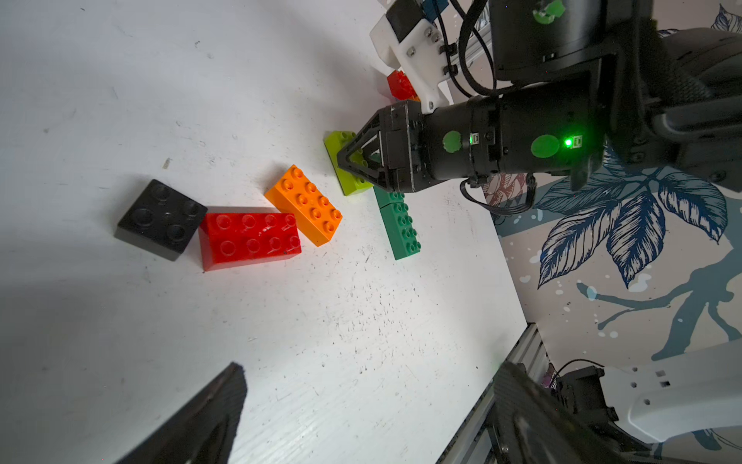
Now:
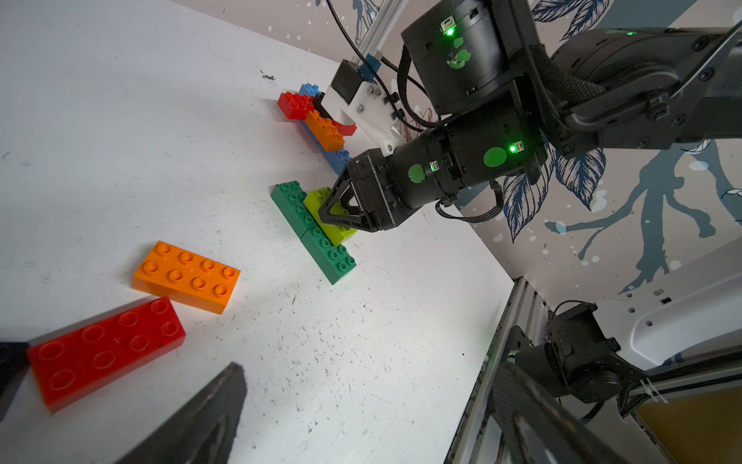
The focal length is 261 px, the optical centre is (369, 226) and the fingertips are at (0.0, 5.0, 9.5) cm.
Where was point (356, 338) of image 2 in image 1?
[404, 314]
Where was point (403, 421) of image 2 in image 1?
[424, 399]
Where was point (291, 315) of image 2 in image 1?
[363, 271]
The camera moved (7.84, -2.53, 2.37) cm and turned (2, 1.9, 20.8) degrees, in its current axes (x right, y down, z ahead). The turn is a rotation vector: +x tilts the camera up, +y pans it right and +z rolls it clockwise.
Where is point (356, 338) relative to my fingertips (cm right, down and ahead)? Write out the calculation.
In image 1: (404, 314)
Lens distortion: small
Corrected for the turn = (404, 314) rotated by (-2, -1.9, -20.8) degrees = (426, 307)
Shift in x = 426 - 356 = 70 px
Pixels from centre = 426 - 369 = 57 px
Depth = (focal length × move right - pixels from centre × move ahead) / shift = (261 × 7.84 - 57 × 2.37) / 70 = (2046.24 - 135.09) / 70 = 1911.15 / 70 = 27.3 cm
Right of the camera ≈ -1.4 cm
Down from the camera ≈ 11.0 cm
From the fingertips = (right, down, depth) - fingertips = (-1.4, 11.0, 27.3) - (0.0, 5.0, 9.5) = (-1.4, 6.0, 17.8) cm
Between the fingers? no
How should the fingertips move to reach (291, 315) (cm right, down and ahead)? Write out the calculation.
In image 1: (363, 271)
Lens distortion: small
Corrected for the turn = (363, 271) rotated by (-2, -1.9, -20.8) degrees = (373, 281)
Shift in x = 373 - 291 = 82 px
Pixels from centre = 373 - 369 = 4 px
Depth = (focal length × move right - pixels from centre × move ahead) / shift = (261 × 7.84 - 4 × 2.37) / 82 = (2046.24 - 9.48) / 82 = 2036.76 / 82 = 24.8 cm
Right of the camera ≈ -7.5 cm
Down from the camera ≈ 7.9 cm
From the fingertips = (right, down, depth) - fingertips = (-7.5, 7.9, 24.8) - (0.0, 5.0, 9.5) = (-7.5, 2.9, 15.3) cm
Between the fingers? no
